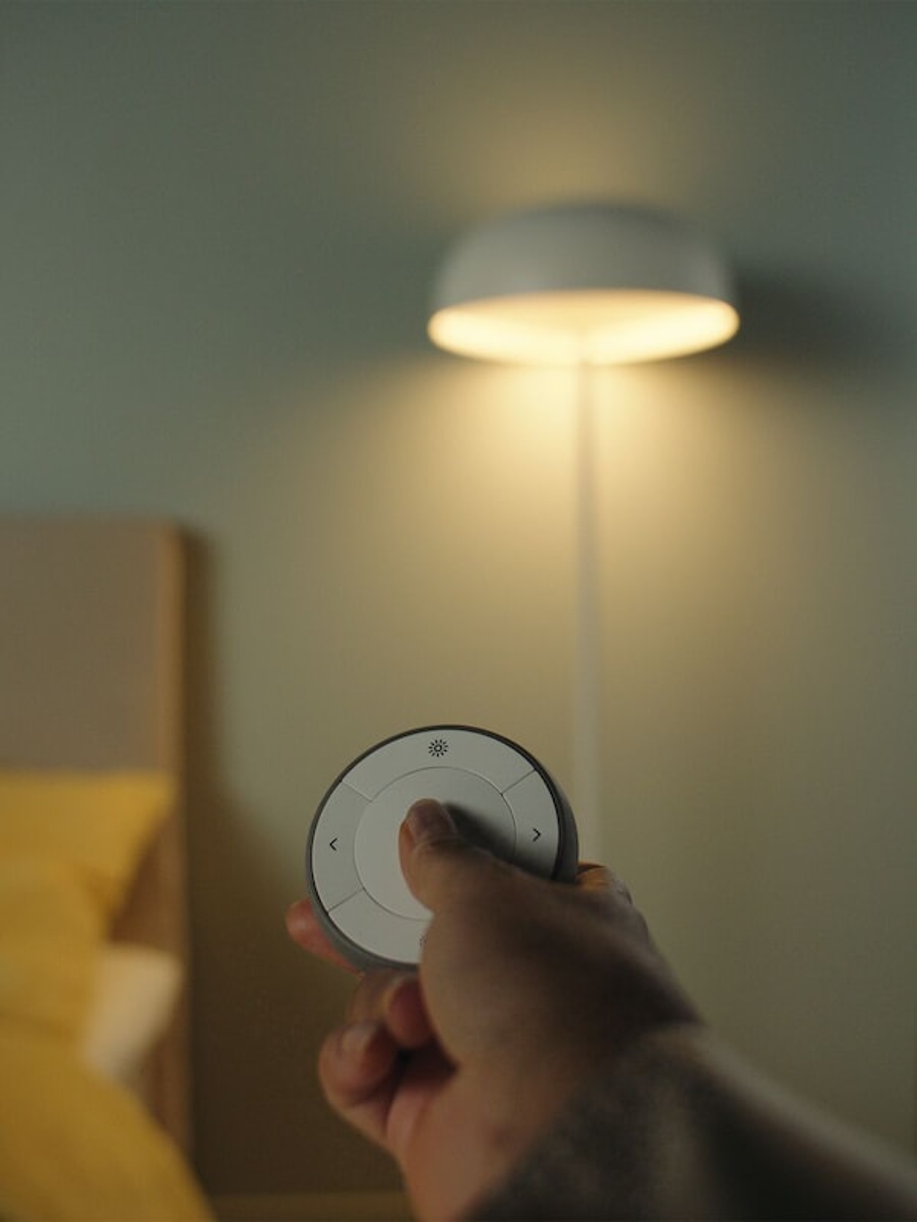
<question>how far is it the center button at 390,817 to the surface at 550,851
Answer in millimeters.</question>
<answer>Around 49 mm.</answer>
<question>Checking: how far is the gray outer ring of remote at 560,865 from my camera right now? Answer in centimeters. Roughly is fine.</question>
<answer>Around 50 cm.</answer>
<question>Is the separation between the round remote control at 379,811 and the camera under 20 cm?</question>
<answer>No.</answer>
